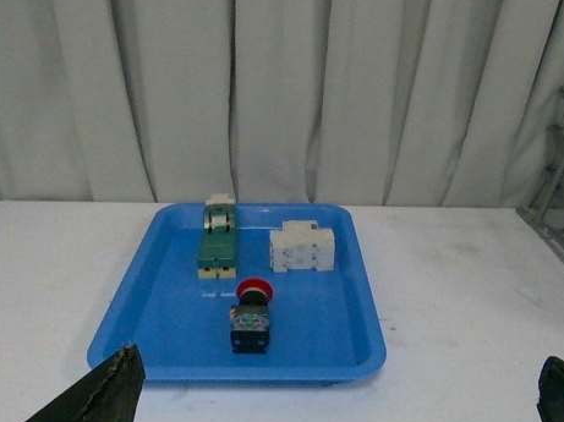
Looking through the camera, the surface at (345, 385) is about 431 millimeters away.
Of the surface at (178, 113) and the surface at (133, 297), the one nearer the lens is the surface at (133, 297).
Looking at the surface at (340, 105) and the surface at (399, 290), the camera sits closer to the surface at (399, 290).
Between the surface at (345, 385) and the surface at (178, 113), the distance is 417 millimeters.
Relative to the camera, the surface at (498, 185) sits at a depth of 704 millimeters.
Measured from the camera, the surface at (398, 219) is 707 millimeters away.
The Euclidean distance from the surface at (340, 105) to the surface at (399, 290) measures 253 millimeters.
